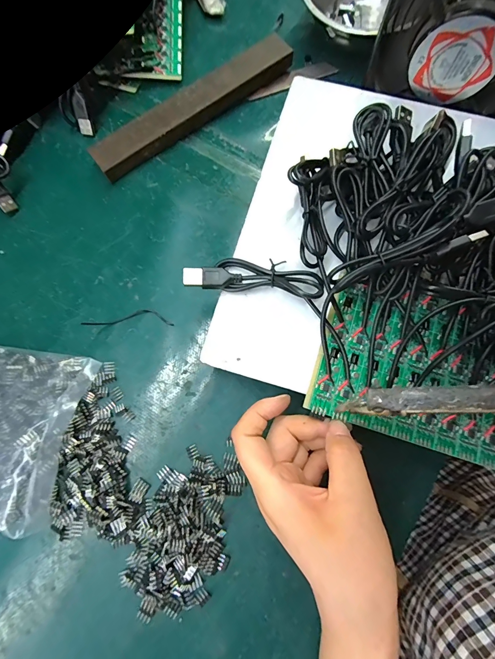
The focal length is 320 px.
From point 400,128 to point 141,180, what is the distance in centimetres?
21.3

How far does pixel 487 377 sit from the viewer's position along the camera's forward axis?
21.1 centimetres

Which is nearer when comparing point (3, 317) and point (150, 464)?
point (150, 464)

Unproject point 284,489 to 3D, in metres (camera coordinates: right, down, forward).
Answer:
(0.020, 0.086, 0.170)

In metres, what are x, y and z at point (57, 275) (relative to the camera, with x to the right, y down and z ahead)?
(-0.162, -0.046, 0.272)

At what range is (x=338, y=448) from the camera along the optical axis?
0.180 metres

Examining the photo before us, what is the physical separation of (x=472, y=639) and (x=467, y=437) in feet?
0.326

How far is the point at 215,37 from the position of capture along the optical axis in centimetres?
32.7

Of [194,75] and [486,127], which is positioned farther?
[194,75]

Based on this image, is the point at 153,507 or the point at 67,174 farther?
the point at 67,174

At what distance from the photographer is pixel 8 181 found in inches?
11.56

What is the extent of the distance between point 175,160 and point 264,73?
4.67 inches

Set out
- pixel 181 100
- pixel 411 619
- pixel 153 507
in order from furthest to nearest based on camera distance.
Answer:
pixel 181 100 → pixel 153 507 → pixel 411 619

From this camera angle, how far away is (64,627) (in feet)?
0.693

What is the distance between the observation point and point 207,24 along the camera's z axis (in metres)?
0.330

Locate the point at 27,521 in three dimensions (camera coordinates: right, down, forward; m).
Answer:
(-0.146, 0.128, 0.212)

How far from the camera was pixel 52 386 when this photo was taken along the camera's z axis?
0.239 metres

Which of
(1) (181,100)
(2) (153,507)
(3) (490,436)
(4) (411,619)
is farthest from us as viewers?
(1) (181,100)

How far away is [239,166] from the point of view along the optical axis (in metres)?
0.291

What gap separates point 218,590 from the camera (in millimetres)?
214

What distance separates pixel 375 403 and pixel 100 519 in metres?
0.199

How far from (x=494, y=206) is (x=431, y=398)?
12.2cm

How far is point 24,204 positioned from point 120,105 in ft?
0.432
